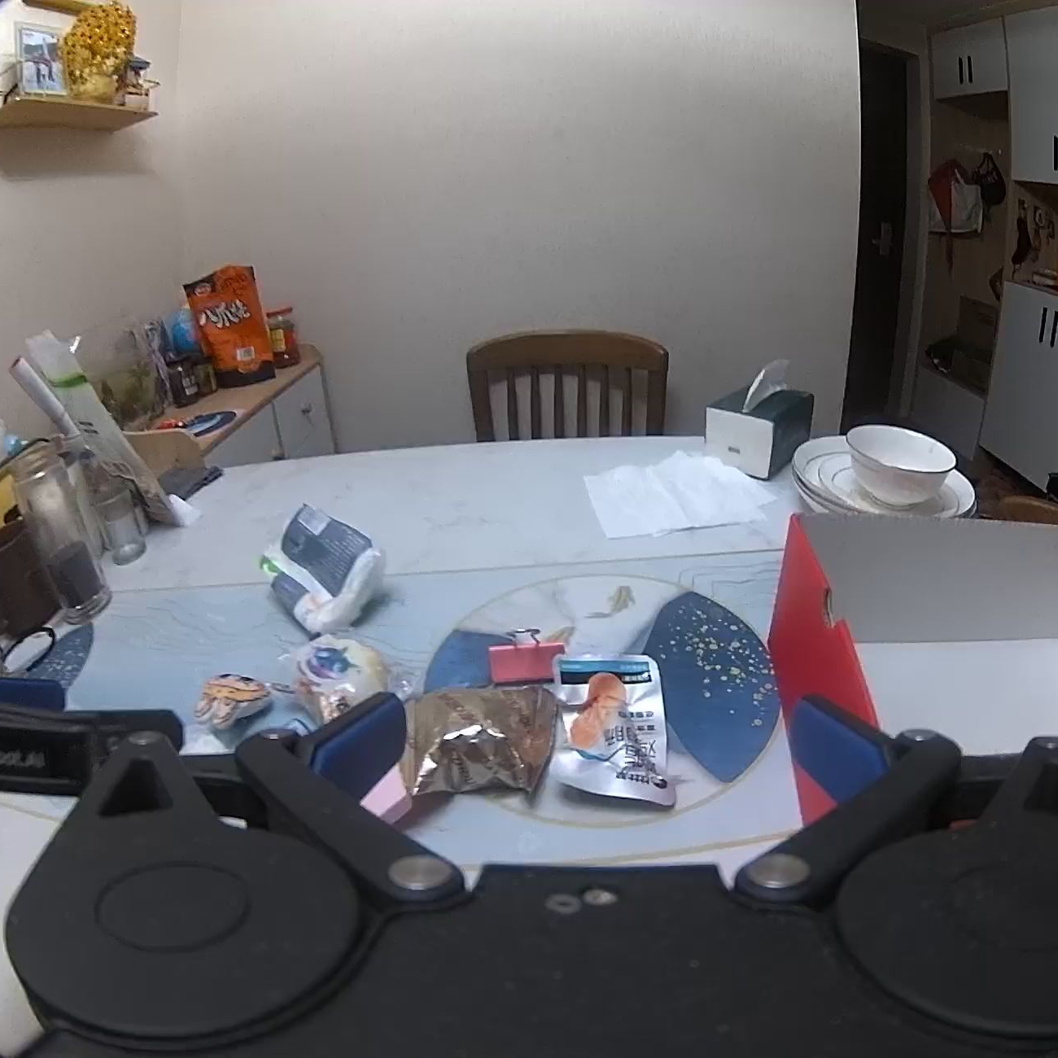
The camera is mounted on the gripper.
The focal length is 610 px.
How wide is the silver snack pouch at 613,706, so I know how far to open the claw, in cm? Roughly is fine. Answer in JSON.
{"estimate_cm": 6}
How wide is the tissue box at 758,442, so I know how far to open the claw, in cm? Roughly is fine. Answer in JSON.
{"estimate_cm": 9}
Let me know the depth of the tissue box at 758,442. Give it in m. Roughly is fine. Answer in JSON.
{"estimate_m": 0.66}
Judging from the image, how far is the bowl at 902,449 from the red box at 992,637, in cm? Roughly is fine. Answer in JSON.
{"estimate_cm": 23}
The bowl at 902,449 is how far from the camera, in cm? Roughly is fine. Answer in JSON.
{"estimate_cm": 57}
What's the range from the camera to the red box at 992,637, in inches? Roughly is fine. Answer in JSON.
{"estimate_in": 16}
